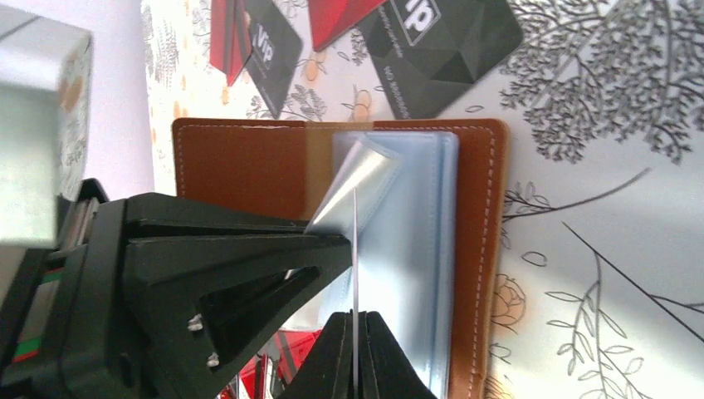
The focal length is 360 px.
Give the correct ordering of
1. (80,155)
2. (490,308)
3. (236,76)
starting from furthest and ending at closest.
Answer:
(236,76) → (490,308) → (80,155)

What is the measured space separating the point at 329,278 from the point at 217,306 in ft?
0.142

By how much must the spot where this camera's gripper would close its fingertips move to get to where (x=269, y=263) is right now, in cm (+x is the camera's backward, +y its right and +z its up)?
(-2.4, -3.0, 1.3)

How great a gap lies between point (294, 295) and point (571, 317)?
0.302ft

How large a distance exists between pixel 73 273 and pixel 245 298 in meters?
0.057

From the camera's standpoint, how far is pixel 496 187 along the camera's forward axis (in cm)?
10.6

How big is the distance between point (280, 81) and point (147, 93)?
51.2cm

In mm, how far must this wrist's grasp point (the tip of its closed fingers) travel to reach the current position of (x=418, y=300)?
41

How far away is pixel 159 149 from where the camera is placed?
553 millimetres

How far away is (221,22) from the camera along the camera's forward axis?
0.277 m

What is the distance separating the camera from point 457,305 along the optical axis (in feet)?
0.401

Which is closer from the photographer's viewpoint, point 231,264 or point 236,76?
point 231,264

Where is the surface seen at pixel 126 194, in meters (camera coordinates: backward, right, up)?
(-0.628, -0.403, 0.015)

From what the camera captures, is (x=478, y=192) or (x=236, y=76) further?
(x=236, y=76)

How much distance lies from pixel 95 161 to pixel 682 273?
723 millimetres

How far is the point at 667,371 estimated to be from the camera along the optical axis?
0.264ft

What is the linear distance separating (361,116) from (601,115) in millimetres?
92

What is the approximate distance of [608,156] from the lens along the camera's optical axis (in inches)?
3.33

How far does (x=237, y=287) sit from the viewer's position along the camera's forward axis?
0.140m

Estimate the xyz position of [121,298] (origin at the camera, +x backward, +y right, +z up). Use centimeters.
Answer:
(-9.4, -6.2, -2.5)

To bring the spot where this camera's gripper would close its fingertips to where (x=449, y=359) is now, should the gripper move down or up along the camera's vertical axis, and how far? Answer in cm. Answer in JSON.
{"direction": "down", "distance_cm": 2.2}

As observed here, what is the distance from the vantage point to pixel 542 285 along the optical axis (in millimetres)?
101

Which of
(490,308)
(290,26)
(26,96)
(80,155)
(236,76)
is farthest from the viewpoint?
(236,76)

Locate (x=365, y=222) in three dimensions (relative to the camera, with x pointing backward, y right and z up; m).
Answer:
(-0.142, 0.005, -0.008)

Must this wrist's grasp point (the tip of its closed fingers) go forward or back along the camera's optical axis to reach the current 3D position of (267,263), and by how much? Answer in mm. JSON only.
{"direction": "forward", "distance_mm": 24}

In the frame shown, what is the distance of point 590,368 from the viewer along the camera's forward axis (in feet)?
0.306

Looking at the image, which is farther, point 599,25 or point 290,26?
point 290,26
